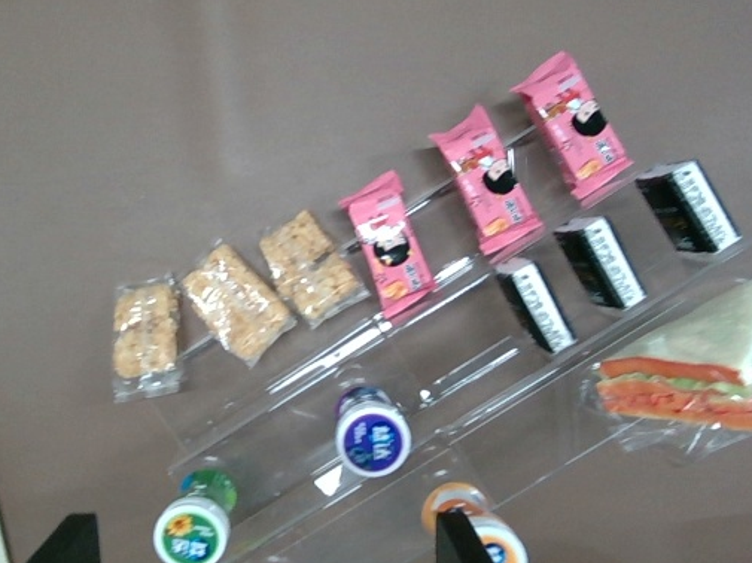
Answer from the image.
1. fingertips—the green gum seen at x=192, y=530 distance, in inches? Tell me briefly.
roughly 12.3 inches
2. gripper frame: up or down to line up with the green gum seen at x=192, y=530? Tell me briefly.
Move the gripper down.
